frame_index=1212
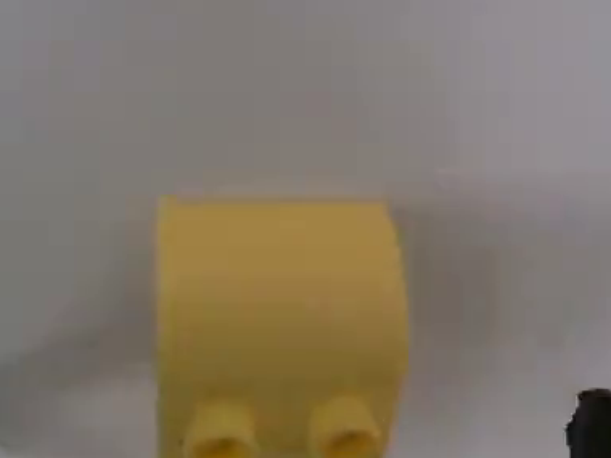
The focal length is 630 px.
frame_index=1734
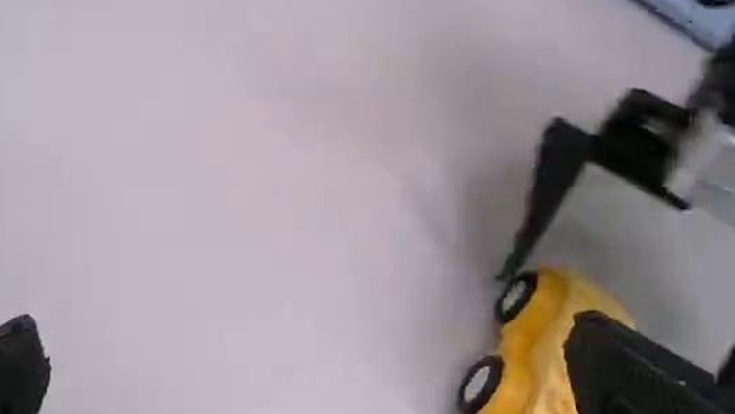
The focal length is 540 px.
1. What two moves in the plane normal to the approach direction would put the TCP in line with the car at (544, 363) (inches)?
right by 3.8 and down by 3.9
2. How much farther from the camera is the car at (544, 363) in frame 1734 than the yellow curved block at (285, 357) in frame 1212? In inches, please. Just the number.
5.5
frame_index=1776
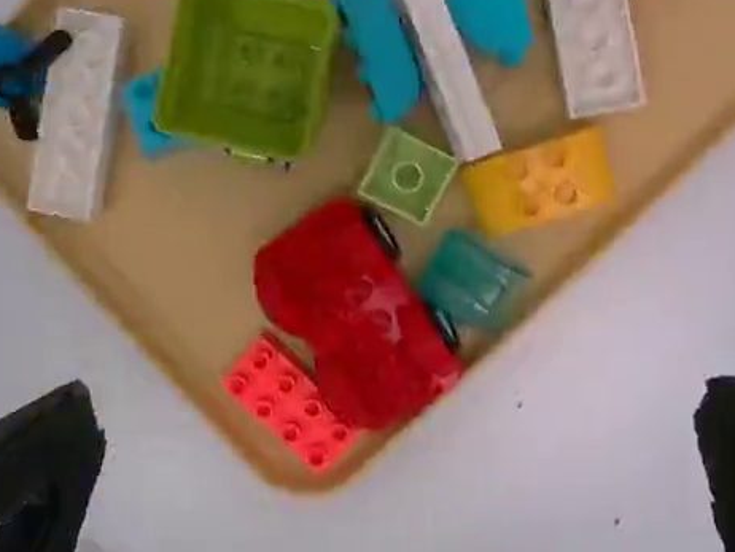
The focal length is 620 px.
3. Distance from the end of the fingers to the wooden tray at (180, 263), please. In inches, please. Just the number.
8.9
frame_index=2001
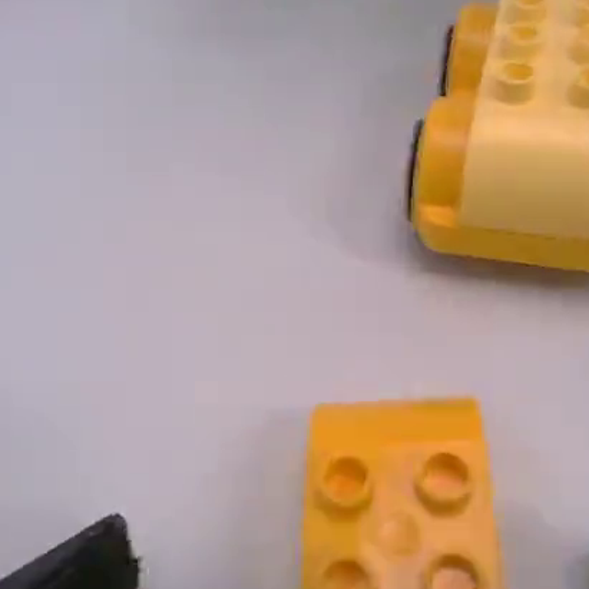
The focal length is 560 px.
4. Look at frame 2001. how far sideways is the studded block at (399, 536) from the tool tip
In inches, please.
right by 0.2
